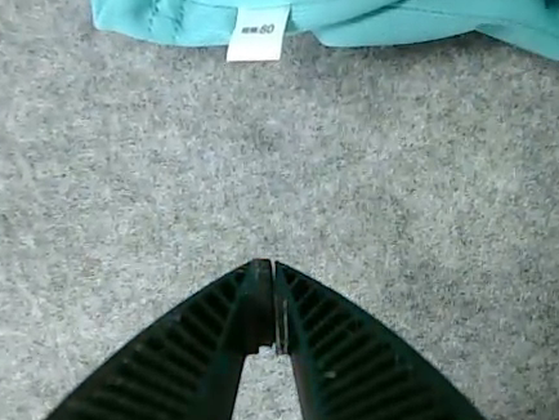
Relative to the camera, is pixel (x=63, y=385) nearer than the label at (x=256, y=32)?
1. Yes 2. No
2. No
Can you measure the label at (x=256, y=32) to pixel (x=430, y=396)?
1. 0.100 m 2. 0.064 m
1. 0.100 m
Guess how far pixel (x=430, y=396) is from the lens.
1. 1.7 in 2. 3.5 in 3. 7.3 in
2. 3.5 in
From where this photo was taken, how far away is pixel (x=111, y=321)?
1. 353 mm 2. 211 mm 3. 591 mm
2. 211 mm
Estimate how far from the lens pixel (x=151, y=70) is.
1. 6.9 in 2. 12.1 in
1. 6.9 in
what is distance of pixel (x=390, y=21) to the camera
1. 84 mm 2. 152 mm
2. 152 mm
